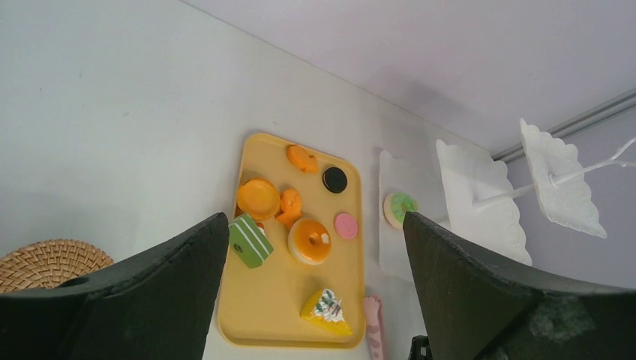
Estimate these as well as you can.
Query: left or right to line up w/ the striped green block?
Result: Relative to the gripper, the striped green block is on the left.
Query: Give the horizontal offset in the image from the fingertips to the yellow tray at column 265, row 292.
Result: The lateral move that lines the hand up with the yellow tray is 2.8 inches left.
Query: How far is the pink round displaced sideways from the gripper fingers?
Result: The lateral move that lines the hand up with the pink round is 1.8 inches right.
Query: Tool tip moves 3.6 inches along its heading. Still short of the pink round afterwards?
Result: yes
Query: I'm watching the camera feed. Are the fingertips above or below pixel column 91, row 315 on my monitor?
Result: The fingertips appear above pixel column 91, row 315 in the shot.
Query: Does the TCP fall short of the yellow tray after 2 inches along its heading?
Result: yes
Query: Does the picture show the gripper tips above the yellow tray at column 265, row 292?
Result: Yes.
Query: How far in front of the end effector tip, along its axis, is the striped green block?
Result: The forward distance from the fingertips along the gripper's pointing direction to the striped green block is 4.5 inches.
